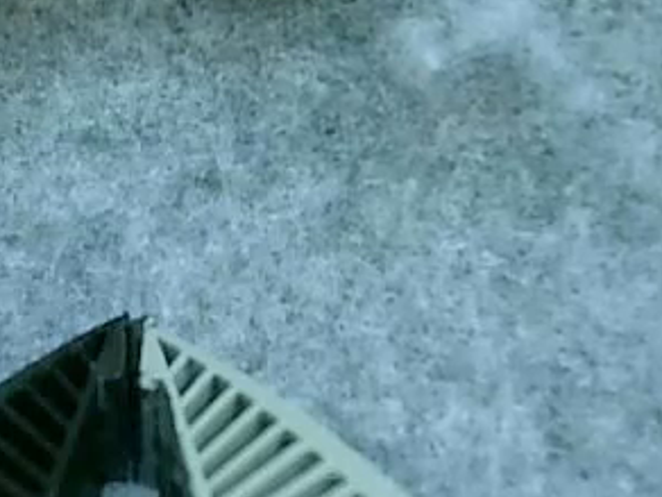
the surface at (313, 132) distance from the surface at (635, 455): 56 mm
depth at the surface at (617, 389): 136 mm
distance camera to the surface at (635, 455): 136 mm
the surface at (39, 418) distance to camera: 104 mm
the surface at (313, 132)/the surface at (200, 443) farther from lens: the surface at (313, 132)
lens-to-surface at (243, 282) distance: 131 mm
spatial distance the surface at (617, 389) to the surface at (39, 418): 73 mm
